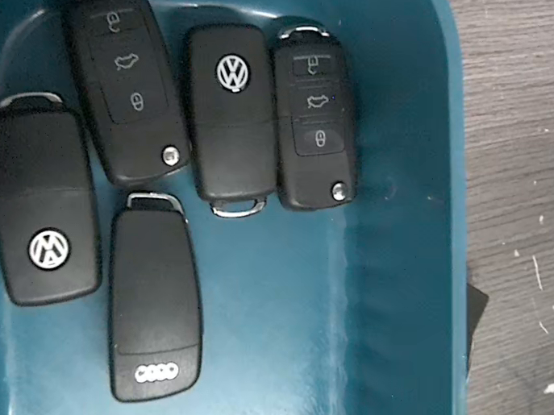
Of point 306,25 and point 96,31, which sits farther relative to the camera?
point 306,25

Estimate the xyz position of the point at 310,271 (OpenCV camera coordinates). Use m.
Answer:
(0.013, 0.025, 0.229)

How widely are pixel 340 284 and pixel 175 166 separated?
0.087m

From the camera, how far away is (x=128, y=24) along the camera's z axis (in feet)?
0.590

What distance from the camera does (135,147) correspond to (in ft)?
0.601

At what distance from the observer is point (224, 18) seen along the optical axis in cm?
20.8

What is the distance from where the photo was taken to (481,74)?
0.266 metres

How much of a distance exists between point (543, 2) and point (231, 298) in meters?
0.209

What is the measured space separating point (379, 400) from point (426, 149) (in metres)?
0.096

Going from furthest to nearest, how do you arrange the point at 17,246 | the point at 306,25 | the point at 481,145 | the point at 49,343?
the point at 481,145
the point at 306,25
the point at 49,343
the point at 17,246

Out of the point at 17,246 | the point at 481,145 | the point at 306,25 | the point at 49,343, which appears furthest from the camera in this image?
the point at 481,145

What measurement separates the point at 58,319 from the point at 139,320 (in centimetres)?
3.2

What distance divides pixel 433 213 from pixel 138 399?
0.118 metres

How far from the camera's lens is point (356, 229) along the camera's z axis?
0.227 meters

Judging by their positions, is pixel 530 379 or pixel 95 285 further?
pixel 530 379

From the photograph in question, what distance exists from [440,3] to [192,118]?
0.089m

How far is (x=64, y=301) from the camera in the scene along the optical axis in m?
0.179

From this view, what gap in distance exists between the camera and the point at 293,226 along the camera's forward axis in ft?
0.736

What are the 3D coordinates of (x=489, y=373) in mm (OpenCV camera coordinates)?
(103, 76, 273)

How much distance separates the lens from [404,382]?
204 millimetres

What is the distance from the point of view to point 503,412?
277mm

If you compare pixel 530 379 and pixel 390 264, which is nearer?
pixel 390 264

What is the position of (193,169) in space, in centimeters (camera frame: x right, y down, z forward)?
(-3.1, -1.3, 19.6)
